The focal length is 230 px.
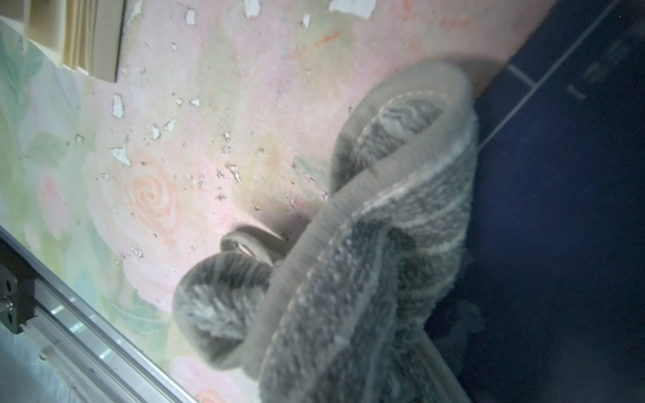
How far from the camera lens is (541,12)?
0.214ft

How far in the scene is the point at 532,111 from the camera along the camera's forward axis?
0.226 feet

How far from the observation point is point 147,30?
10.7 centimetres

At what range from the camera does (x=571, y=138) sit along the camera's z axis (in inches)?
2.64

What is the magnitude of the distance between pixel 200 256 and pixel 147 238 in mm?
39

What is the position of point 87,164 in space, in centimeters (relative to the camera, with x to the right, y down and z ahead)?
(-14.1, -2.1, 13.8)

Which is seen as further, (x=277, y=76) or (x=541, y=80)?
(x=277, y=76)

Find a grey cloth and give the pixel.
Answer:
(368,280)

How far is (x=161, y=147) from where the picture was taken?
11.7 cm

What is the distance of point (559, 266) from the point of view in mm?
73

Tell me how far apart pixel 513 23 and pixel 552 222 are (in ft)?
0.187

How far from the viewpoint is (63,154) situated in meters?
0.143

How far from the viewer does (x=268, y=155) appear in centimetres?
10.0

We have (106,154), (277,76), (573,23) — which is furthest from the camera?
(106,154)

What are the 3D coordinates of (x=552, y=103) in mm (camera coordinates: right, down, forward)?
(68, -27, 67)

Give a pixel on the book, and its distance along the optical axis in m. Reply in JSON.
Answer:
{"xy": [562, 209], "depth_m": 0.069}

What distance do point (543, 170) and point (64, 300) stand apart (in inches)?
11.80

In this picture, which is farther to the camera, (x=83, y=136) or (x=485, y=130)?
(x=83, y=136)
